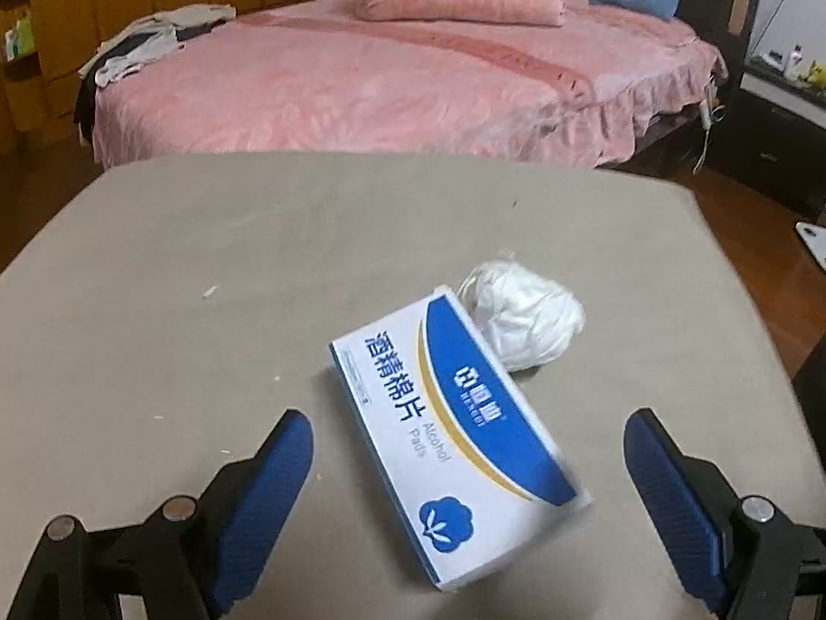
Is the alcohol pad box at (457,433) too broad to fit between fingers with a 0.036 m opening? (yes/no) Yes
The alcohol pad box at (457,433) won't move. To reach it, does the white crumpled tissue at (526,312) go up or down in the image? Down
